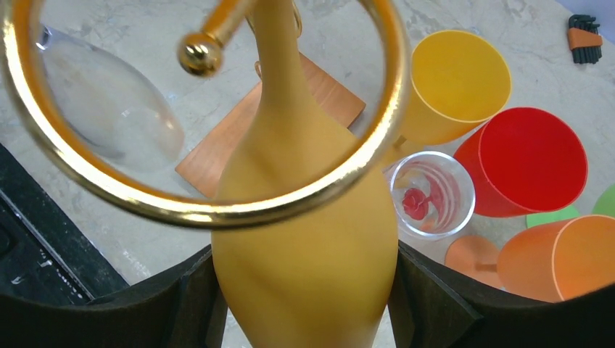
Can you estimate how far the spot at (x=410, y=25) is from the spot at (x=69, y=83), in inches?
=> 18.2 in
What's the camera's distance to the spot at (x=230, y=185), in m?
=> 0.090 m
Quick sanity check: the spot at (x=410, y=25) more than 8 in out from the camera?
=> yes
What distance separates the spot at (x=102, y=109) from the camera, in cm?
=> 39.0 cm
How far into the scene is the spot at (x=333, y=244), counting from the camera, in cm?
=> 8.6 cm
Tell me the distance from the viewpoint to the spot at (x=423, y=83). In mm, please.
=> 298 mm
